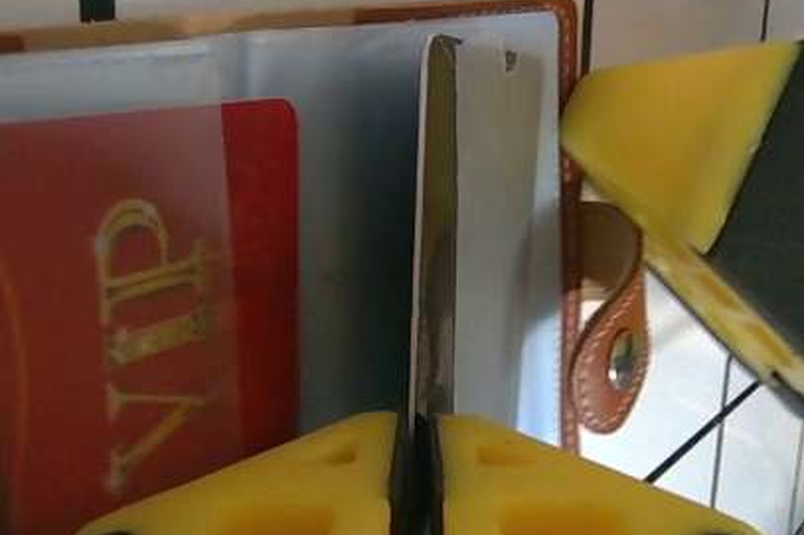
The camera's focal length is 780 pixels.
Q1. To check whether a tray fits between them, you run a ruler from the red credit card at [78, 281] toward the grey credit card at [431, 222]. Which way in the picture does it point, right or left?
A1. Right

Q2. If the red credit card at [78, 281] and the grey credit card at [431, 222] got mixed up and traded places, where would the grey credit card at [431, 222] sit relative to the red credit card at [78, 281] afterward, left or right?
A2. Left

